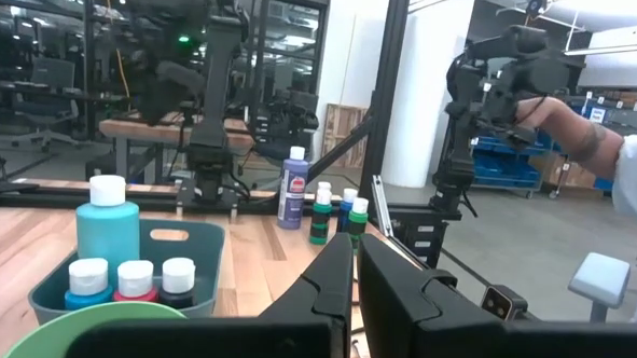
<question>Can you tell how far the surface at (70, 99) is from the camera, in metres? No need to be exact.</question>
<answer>3.6</answer>
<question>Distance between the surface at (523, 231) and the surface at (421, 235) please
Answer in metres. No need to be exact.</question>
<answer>3.2</answer>
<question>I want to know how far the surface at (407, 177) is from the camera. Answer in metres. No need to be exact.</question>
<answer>4.0</answer>
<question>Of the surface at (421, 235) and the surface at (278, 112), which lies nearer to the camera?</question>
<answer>surface at (421, 235)</answer>
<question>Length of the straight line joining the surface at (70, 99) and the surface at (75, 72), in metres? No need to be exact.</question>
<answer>0.3</answer>
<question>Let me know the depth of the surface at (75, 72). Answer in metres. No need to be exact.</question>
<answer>3.5</answer>
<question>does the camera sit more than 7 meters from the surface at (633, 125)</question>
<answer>No</answer>
